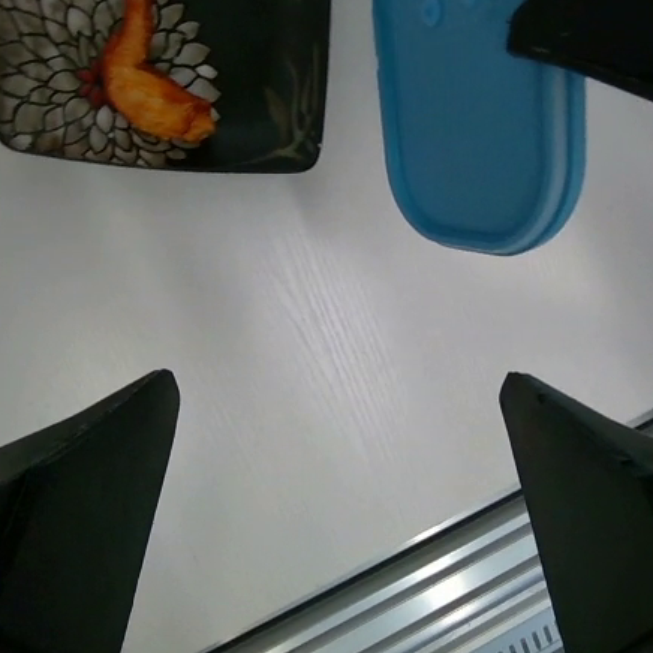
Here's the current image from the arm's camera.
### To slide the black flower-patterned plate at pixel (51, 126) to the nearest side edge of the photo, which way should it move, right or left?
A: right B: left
B

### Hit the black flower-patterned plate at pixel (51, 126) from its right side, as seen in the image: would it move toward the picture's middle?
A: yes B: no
B

